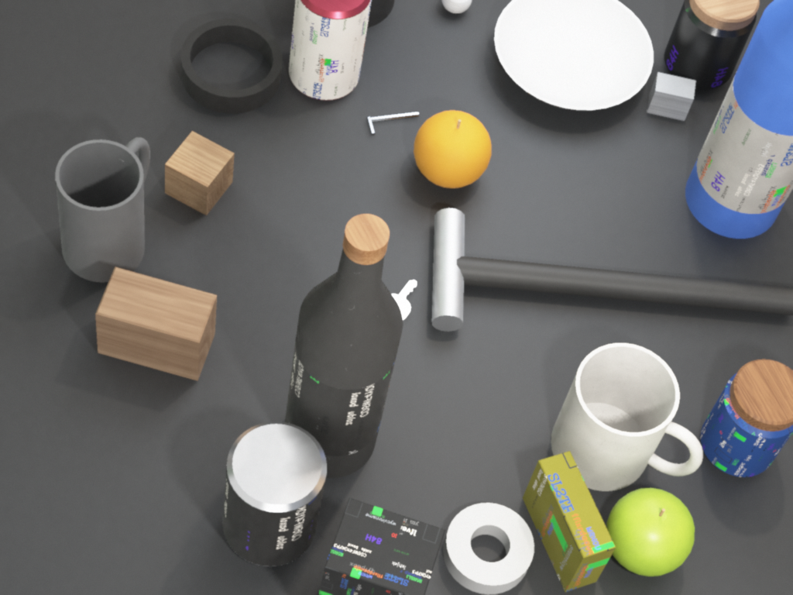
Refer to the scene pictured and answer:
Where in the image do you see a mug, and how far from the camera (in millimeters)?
[623,404], 1423 millimeters

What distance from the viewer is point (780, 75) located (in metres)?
1.36

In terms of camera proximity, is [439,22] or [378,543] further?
[439,22]

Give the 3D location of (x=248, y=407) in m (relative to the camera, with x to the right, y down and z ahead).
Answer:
(-0.122, 0.090, 1.395)

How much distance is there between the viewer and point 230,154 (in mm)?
1473

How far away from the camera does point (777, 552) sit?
1.38m

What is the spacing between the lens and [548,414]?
142.4cm

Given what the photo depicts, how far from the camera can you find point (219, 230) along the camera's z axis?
58.34 inches

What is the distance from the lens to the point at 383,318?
1.20m

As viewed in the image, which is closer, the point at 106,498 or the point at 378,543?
the point at 378,543

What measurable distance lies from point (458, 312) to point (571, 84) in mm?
297

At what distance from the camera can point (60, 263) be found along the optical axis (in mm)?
1446

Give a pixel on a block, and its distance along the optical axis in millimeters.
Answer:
[199, 173], 1459 millimeters

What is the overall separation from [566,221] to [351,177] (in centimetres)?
19.8

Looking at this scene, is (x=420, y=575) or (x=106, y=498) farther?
(x=106, y=498)

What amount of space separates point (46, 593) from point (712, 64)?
2.552 ft

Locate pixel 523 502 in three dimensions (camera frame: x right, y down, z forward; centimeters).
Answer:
(10.3, 16.6, 137.9)

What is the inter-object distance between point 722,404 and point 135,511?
0.48m

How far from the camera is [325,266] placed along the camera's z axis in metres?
1.48
